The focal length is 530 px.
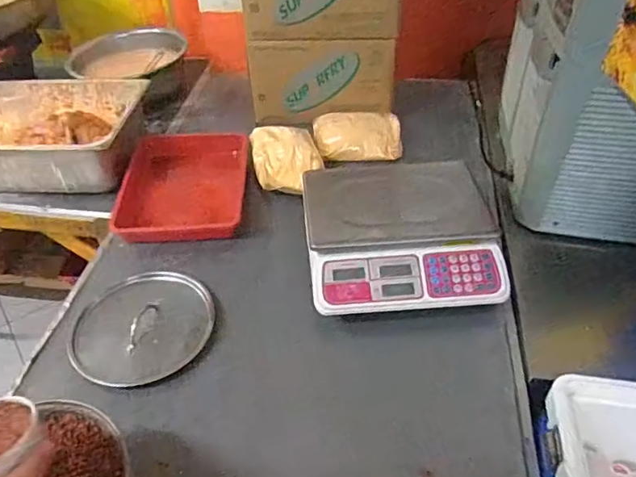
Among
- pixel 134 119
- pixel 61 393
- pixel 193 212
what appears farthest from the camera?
pixel 134 119

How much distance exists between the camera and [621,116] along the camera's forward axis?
861 millimetres

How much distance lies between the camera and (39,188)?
1178 millimetres

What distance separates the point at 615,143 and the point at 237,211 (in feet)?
2.233

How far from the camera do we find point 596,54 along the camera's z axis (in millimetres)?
808

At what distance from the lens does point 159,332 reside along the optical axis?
907 mm

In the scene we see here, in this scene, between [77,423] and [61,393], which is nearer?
[77,423]

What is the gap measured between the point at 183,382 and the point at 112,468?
242 millimetres

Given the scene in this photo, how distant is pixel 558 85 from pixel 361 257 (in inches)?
16.42

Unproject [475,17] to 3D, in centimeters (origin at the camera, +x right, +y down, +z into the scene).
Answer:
(41.8, -58.8, 145.2)

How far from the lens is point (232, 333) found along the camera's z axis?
2.983 feet

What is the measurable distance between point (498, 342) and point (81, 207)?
36.10 inches

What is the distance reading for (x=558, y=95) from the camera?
0.883 m

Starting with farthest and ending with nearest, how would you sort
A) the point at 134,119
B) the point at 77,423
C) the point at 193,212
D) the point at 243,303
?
the point at 134,119 → the point at 193,212 → the point at 243,303 → the point at 77,423

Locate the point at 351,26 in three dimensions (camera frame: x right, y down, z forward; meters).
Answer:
(0.075, -0.483, 1.228)

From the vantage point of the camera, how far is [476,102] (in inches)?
55.46

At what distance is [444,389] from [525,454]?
13.8cm

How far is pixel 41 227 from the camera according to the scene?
4.095 ft

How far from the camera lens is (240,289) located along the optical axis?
0.964 m

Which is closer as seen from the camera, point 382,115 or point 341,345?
point 341,345

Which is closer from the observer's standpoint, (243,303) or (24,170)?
(243,303)

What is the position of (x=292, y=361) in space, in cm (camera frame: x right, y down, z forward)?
(-4.3, 20.5, 88.5)

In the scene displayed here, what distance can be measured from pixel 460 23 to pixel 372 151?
1.698 feet
